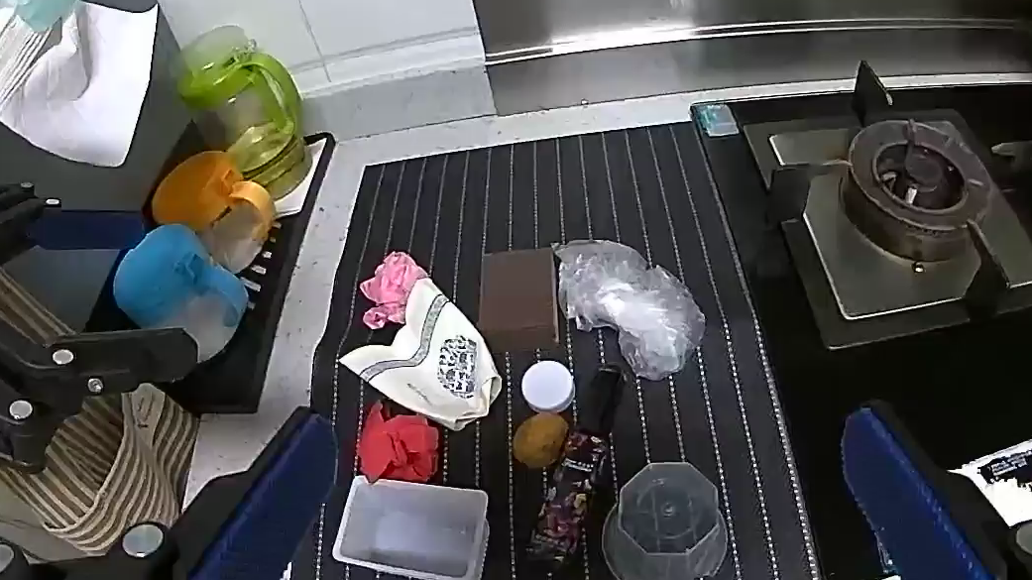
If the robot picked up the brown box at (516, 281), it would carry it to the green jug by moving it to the left in the frame.
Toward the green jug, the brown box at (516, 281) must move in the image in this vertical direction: up.
